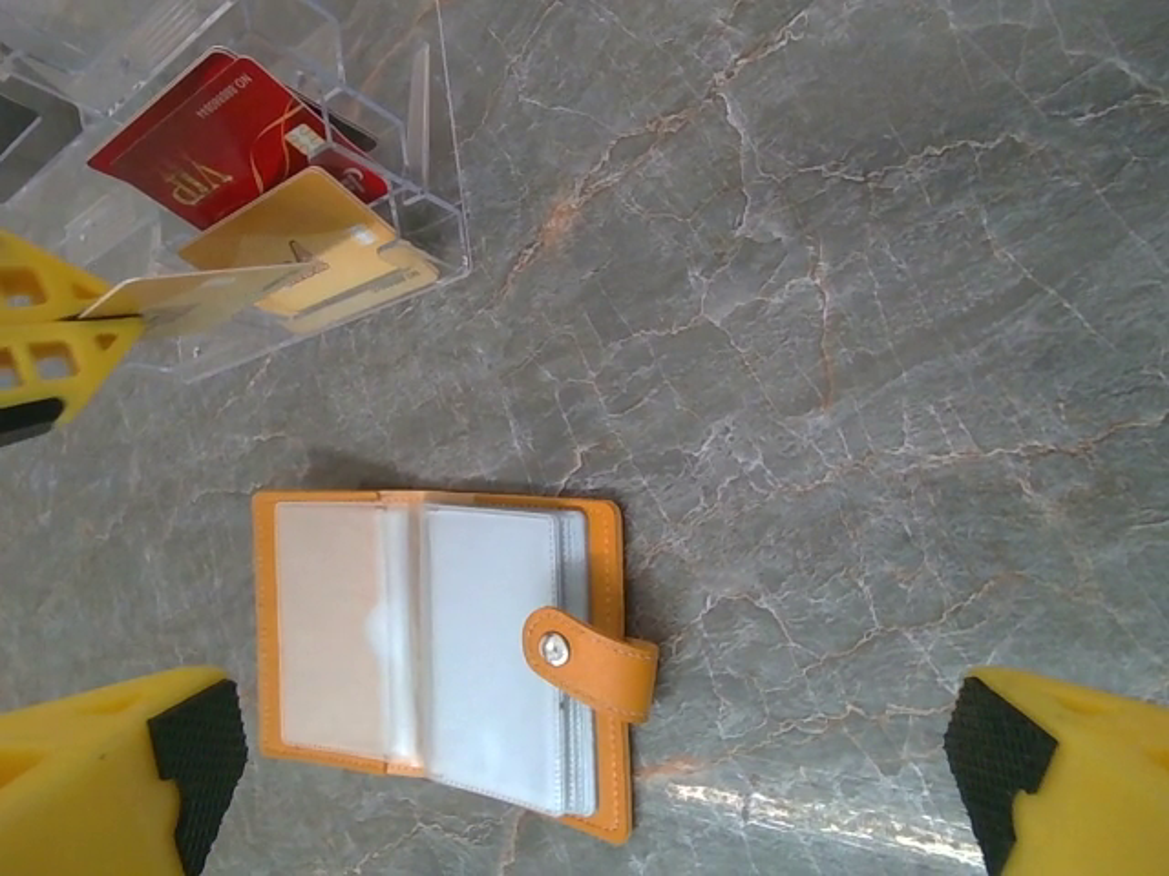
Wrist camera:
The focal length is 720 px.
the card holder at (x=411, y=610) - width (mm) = 99
